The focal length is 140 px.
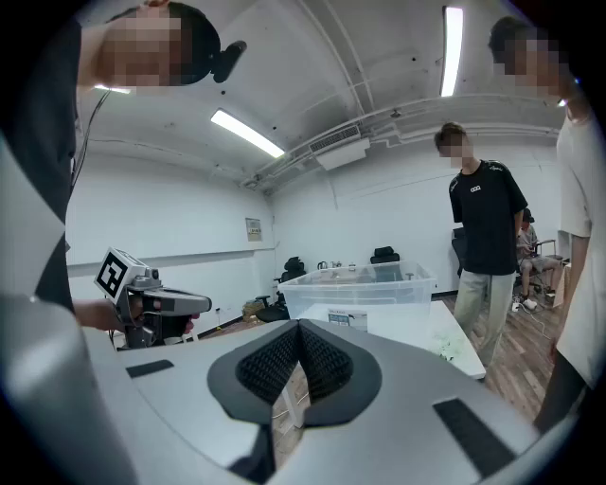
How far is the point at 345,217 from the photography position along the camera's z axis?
2868 mm

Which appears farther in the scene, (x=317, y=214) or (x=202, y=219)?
(x=317, y=214)

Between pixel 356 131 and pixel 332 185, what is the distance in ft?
4.111

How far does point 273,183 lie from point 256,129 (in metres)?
1.863

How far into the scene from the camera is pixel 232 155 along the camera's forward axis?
2.328m

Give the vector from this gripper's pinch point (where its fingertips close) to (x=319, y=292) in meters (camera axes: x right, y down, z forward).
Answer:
(0.077, 0.117, 0.418)

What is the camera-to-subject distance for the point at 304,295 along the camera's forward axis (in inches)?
22.27

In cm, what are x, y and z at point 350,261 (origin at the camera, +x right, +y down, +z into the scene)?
(102.0, 30.3, 283.0)

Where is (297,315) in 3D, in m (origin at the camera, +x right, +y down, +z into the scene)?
(-0.014, 0.302, 0.593)

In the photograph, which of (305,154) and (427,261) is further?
(305,154)

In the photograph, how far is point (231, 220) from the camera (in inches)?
106.88

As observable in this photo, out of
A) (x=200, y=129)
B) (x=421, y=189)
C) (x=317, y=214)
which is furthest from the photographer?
(x=317, y=214)

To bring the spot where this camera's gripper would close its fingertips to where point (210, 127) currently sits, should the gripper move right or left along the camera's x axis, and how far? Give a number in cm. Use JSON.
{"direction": "left", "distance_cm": 136.5}

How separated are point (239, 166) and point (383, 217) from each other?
301.6 cm

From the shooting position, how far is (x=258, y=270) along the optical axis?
3201 mm

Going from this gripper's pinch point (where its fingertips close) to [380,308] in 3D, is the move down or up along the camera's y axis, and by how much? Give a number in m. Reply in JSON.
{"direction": "down", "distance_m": 0.144}

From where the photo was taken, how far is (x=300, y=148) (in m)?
2.577

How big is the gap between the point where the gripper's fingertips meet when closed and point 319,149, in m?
2.752

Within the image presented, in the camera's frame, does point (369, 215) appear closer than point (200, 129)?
No

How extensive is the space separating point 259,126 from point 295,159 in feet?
3.084

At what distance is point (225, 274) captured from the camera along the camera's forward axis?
2.514 meters

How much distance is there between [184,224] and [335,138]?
9.334 ft

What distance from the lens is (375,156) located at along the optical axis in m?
2.476

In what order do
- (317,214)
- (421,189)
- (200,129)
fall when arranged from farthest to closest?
(317,214) → (421,189) → (200,129)

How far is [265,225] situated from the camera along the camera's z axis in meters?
3.526

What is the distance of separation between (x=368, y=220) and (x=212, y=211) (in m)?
2.986

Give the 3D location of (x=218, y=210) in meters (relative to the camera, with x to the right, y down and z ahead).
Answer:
(-1.581, -0.697, 2.477)
